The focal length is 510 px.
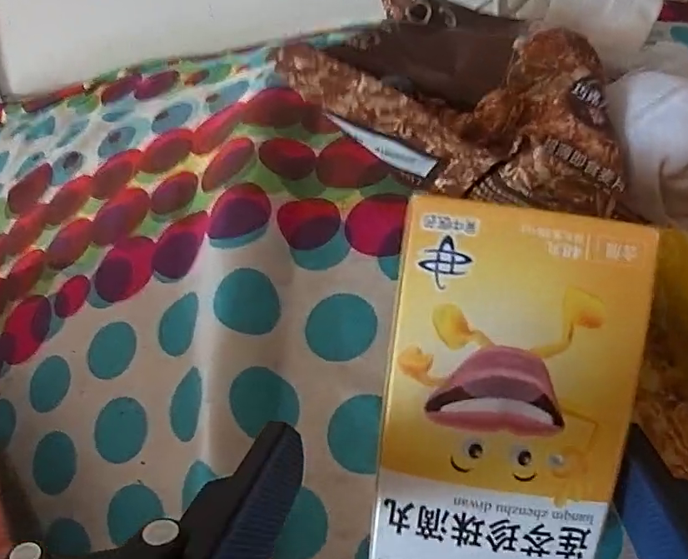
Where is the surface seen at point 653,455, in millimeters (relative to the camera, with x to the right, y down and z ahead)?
(60, 35, 83)

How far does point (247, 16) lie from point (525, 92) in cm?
21.0

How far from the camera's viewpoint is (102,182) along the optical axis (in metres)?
0.243

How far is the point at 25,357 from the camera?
19.3cm

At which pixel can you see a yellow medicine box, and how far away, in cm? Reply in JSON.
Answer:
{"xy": [510, 405], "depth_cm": 9.0}

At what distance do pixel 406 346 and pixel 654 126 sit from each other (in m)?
0.098

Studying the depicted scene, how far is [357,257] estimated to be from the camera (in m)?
0.184

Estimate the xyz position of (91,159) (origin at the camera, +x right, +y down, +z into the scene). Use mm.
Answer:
(-145, -65, 257)

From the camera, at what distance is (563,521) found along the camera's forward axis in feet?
0.284

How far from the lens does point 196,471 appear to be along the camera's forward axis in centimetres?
13.8

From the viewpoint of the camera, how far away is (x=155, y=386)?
171 mm

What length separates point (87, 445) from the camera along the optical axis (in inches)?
6.47

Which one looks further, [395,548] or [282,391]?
[282,391]

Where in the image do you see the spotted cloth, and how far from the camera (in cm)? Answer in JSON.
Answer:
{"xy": [127, 380], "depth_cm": 17.5}

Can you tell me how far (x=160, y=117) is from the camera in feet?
0.862

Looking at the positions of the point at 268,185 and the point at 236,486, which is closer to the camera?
the point at 236,486

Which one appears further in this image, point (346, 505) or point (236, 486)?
point (346, 505)

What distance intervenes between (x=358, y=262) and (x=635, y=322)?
11.2 cm

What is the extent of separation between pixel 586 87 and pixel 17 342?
24.7cm
